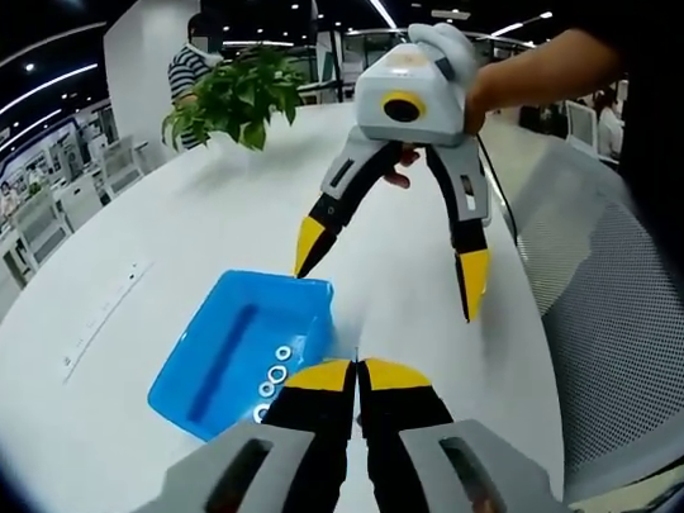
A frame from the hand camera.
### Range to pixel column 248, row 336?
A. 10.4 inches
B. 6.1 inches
A.

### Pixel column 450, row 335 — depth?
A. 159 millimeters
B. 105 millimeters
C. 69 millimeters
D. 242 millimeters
D.

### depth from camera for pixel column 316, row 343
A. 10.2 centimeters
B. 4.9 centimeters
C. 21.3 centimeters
C.

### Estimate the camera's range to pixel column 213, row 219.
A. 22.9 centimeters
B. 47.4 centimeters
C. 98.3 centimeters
B.

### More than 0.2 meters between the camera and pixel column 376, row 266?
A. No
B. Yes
B.

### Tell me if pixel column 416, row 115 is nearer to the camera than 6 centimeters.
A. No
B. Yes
A.

